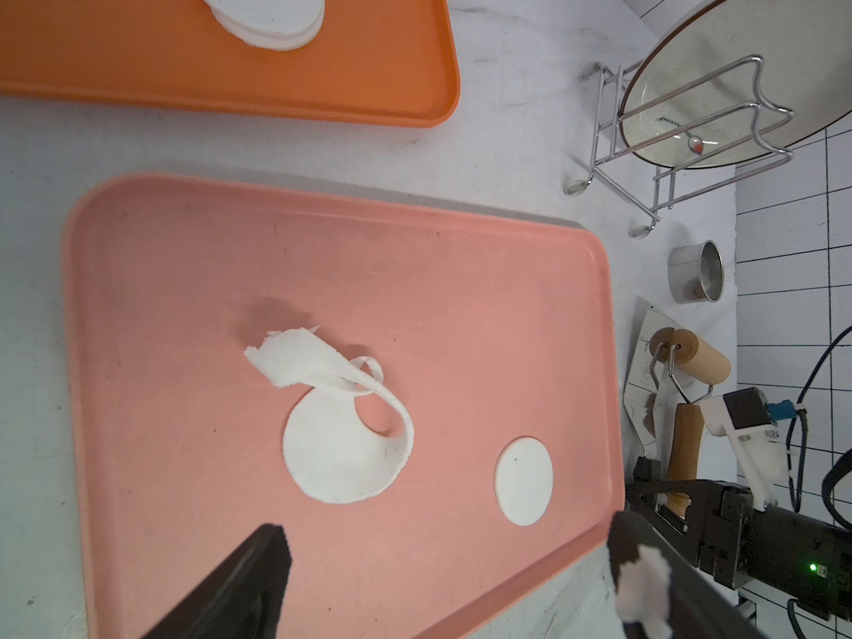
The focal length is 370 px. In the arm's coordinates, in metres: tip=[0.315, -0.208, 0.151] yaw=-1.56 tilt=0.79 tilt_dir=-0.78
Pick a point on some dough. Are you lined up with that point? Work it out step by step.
Dough: at (338, 446)
Where the gripper would land, going straight down: (288, 437)
Error right in the picture ≈ 0.028 m
Error up in the picture ≈ -0.008 m
Picture right, in the arm's axes = (cos(yaw), sin(yaw)) = (cos(-1.56), sin(-1.56)) = (0.011, -1.000)
Picture up, in the arm's axes = (-sin(yaw), cos(yaw)) = (1.000, 0.011)
Move = error right × picture right + error up × picture up = 0.028 × (0.011, -1.000) + (-0.008) × (1.000, 0.011) = (-0.008, -0.028) m
Goal = tip + move = (0.315, -0.208) + (-0.008, -0.028) = (0.307, -0.236) m
Distance to move = √((-0.008)² + (-0.028)²) = 0.029 m
Lined up (within 0.02 m)? 0.029 ≥ 0.02, so no
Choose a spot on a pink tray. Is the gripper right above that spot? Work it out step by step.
Pink tray: at (456, 271)
Where the gripper would land, going straight down: (288, 437)
Error right in the picture ≈ 0.119 m
Error up in the picture ≈ 0.099 m
Picture right, in the arm's axes = (cos(yaw), sin(yaw)) = (cos(-1.56), sin(-1.56)) = (0.011, -1.000)
Picture up, in the arm's axes = (-sin(yaw), cos(yaw)) = (1.000, 0.011)
Move = error right × picture right + error up × picture up = 0.119 × (0.011, -1.000) + 0.099 × (1.000, 0.011) = (0.100, -0.118) m
Goal = tip + move = (0.315, -0.208) + (0.100, -0.118) = (0.415, -0.326) m
Distance to move = √(0.100² + (-0.118)²) = 0.155 m
Lined up (within 0.02 m)? 0.155 ≥ 0.02, so no
